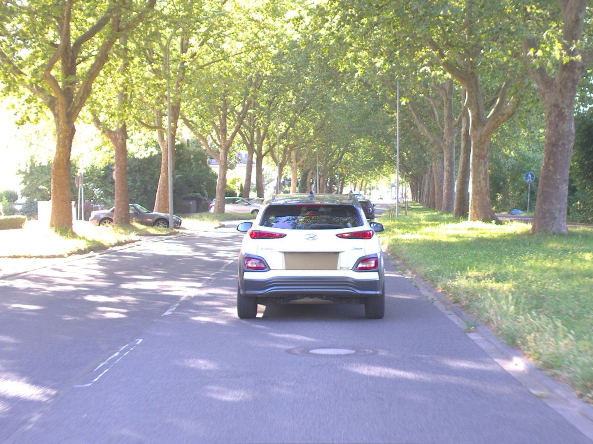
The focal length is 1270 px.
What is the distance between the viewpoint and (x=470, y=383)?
10.6m

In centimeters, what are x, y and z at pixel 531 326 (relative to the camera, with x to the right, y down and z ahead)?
(251, 110, 1350)

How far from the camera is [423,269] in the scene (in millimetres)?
24429

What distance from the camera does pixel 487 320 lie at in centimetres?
1480

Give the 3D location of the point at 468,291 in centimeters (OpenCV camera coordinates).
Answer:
(248, 99, 1829)

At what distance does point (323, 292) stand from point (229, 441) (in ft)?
21.7

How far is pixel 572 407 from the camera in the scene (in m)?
9.37

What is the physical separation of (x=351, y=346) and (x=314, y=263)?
1919 millimetres

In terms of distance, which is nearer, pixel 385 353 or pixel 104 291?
pixel 385 353

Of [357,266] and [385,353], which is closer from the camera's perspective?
[385,353]

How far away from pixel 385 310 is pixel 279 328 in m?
1.32

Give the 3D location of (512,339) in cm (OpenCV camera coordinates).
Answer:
(222, 120, 1306)

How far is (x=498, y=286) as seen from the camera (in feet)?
59.0

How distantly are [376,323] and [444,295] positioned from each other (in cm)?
455

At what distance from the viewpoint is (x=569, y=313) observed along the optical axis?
46.2 ft

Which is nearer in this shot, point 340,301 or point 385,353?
point 385,353

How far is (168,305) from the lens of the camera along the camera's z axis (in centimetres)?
1783

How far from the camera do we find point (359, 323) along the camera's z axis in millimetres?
15137

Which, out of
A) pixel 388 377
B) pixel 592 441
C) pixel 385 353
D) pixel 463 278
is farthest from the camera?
pixel 463 278

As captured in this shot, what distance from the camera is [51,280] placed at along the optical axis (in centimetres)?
2288

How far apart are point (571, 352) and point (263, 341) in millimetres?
3550

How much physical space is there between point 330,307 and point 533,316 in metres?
2.66

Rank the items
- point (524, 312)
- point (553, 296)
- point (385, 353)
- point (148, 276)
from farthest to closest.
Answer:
point (148, 276) → point (553, 296) → point (524, 312) → point (385, 353)
